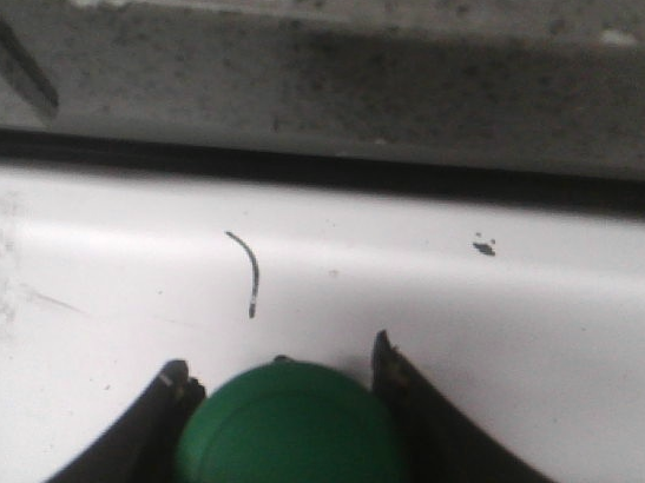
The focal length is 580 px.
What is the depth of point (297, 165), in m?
0.183
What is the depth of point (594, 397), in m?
0.168
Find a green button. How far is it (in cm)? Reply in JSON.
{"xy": [290, 454], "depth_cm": 8.7}
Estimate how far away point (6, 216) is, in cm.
18.0
